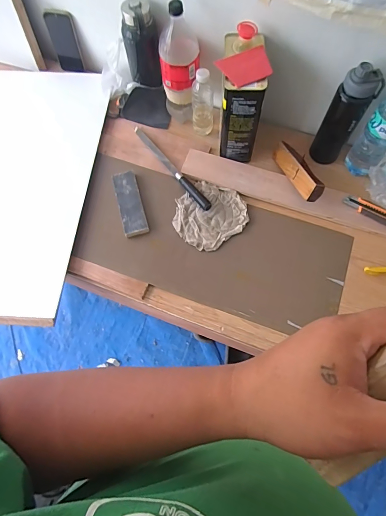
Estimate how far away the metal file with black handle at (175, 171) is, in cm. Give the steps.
Edges: (135, 127), (209, 209)
Actual span across the line of sight ≈ 28.7 cm
Apparent span = √((209 − 135)² + (209 − 127)²) = 110 px
Focal length ≈ 330 px
Distance = focal length × actual span ÷ apparent span = 330 × 28.7 ÷ 110 = 86.1 cm
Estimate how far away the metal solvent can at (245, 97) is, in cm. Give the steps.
Edges: (249, 20), (242, 162)
Actual span across the line of sight ≈ 34.0 cm
Apparent span = √((249 − 242)² + (162 − 20)²) = 142 px
Distance = focal length × actual span ÷ apparent span = 330 × 34.0 ÷ 142 = 79.0 cm
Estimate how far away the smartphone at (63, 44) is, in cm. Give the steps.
Edges: (55, 9), (76, 72)
Actual span across the line of sight ≈ 18.8 cm
Apparent span = √((76 − 55)² + (72 − 9)²) = 66 px
Distance = focal length × actual span ÷ apparent span = 330 × 18.8 ÷ 66 = 94.0 cm
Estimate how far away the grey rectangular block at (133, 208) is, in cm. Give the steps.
Edges: (121, 173), (138, 235)
Actual span across the line of sight ≈ 16.0 cm
Apparent span = √((138 − 121)² + (235 − 173)²) = 64 px
Distance = focal length × actual span ÷ apparent span = 330 × 16.0 ÷ 64 = 82.5 cm
